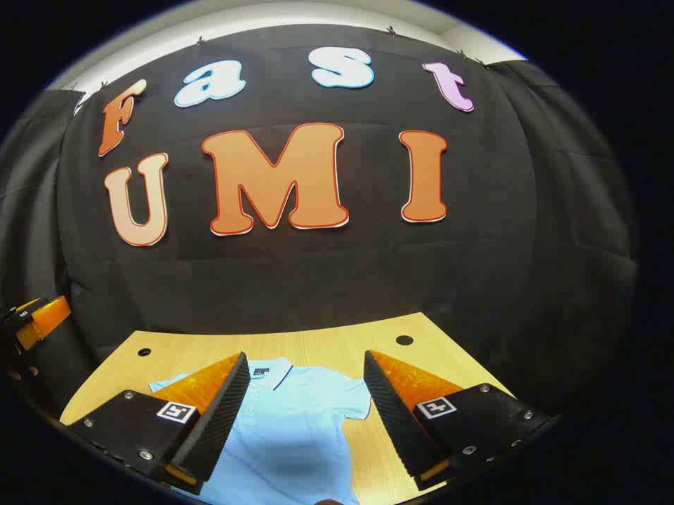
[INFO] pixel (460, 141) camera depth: 57 centimeters
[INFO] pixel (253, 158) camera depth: 46 centimeters
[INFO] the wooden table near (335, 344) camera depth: 61 centimeters
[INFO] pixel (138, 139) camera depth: 36 centimeters
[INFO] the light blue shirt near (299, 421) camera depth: 31 centimeters
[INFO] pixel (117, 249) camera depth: 43 centimeters
